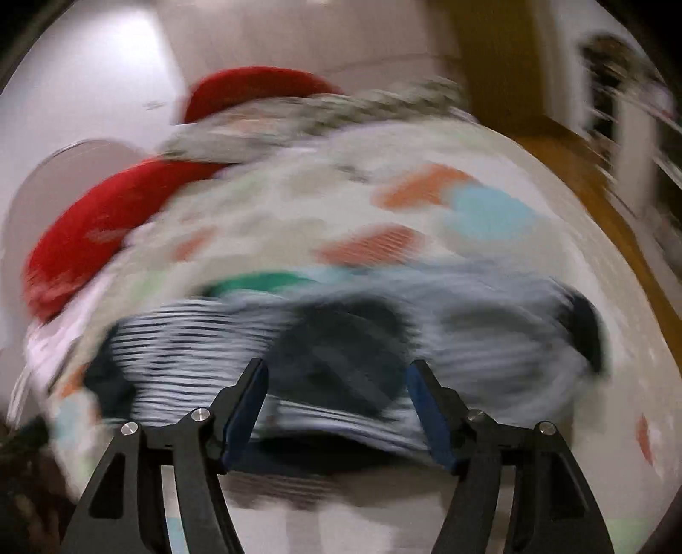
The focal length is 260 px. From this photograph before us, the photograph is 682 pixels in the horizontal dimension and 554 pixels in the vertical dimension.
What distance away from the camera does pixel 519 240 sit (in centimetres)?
17.7

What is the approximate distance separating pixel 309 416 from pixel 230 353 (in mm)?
81

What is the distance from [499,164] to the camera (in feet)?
0.831

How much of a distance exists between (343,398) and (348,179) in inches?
11.86

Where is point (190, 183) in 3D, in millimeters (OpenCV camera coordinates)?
(-427, -321, 631)

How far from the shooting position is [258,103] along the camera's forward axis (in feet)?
2.118

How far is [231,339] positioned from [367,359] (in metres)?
0.100

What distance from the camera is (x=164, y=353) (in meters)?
0.183

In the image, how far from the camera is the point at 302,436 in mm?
122

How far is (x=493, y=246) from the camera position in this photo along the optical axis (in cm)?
18.2

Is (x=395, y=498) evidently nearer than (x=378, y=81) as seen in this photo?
Yes

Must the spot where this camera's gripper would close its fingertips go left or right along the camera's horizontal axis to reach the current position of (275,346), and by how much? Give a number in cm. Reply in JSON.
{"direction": "left", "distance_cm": 4.1}

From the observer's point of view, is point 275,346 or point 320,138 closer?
point 275,346

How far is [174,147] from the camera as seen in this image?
573mm

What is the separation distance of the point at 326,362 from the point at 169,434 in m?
0.099

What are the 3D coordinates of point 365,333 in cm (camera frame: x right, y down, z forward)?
(1.7, 2.4, 15.3)

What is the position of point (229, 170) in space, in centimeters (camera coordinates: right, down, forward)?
(-31.3, -35.9, 65.7)

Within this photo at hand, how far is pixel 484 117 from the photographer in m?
1.776

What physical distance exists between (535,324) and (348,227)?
19.4cm

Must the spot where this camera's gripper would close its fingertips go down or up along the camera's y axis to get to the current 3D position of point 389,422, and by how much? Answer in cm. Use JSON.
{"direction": "down", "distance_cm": 2.7}

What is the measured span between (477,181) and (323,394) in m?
0.261

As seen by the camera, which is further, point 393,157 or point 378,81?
point 378,81

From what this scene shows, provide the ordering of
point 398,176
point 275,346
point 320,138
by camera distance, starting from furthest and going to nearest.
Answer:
point 320,138, point 398,176, point 275,346

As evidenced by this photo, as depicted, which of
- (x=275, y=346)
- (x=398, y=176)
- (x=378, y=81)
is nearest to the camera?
(x=275, y=346)

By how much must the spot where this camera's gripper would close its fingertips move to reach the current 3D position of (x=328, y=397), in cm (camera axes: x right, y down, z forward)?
(-0.5, 2.0, 0.5)

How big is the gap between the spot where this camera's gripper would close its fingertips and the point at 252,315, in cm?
8.4

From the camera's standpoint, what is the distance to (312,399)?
0.443 feet
